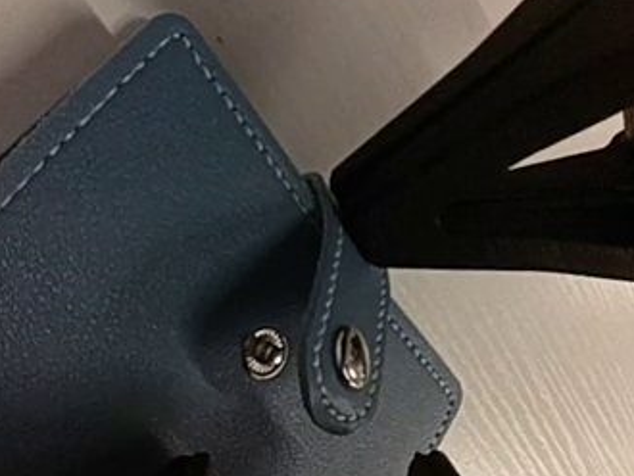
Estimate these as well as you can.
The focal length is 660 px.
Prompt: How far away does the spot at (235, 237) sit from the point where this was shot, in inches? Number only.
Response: 4.3

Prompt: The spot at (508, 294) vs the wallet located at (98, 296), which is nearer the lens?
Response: wallet located at (98, 296)

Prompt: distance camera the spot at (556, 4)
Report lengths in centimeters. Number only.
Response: 9.6

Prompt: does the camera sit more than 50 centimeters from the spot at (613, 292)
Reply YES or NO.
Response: NO

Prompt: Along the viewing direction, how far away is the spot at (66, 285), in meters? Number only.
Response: 0.089

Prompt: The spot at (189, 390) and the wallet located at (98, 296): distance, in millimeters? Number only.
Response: 22

